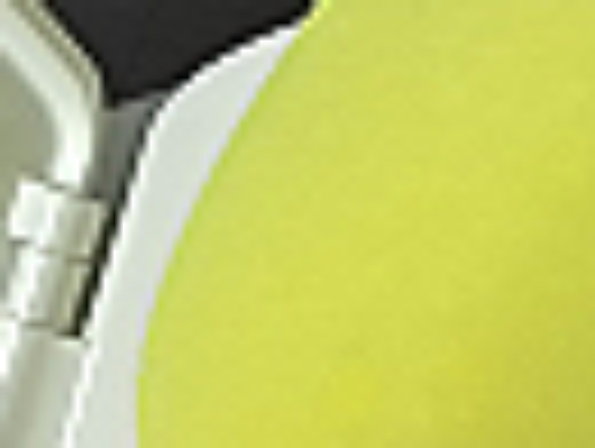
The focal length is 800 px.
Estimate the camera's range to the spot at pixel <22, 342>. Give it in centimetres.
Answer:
25.1 cm
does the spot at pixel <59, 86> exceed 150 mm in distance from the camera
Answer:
yes
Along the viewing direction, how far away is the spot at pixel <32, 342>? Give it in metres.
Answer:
0.251 m
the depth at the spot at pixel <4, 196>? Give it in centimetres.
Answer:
25.5 cm
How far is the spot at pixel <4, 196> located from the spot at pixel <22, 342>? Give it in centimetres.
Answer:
4.9 cm
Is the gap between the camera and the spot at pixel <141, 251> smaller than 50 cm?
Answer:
yes
